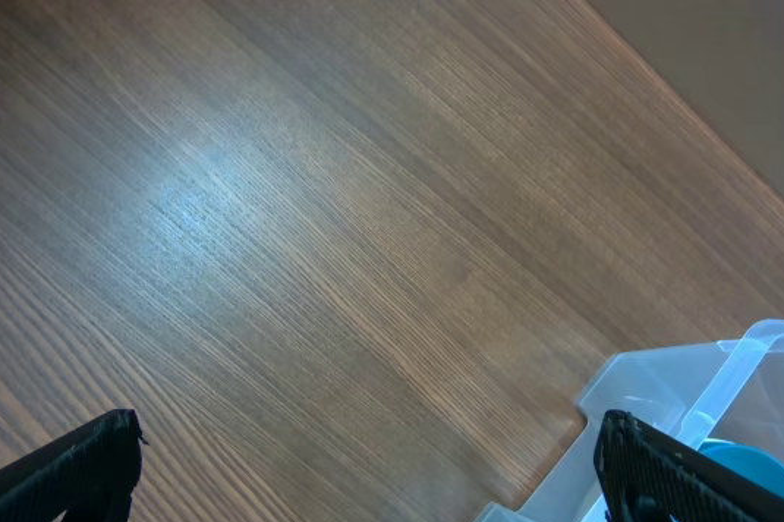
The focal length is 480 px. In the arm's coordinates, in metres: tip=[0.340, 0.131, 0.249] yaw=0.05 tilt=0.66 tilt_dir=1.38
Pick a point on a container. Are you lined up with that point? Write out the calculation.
Container: pixel (724, 403)
Where the gripper would land if lowered vertically: (304, 374)
Offset right in the picture ≈ 0.218 m
Offset up in the picture ≈ -0.010 m
Picture right, in the arm's axes = (cos(yaw), sin(yaw)) = (cos(0.05), sin(0.05)) = (0.999, 0.050)
Picture up, in the arm's axes = (-sin(yaw), cos(yaw)) = (-0.050, 0.999)
Move = offset right × picture right + offset up × picture up = 0.218 × (0.999, 0.050) + (-0.010) × (-0.050, 0.999) = (0.218, 0.001) m
New position = tip + move = (0.340, 0.131) + (0.218, 0.001) = (0.558, 0.132) m
Distance to move = √(0.218² + 0.001²) = 0.218 m
Lined up (within 0.02 m)? 0.218 ≥ 0.02, so no
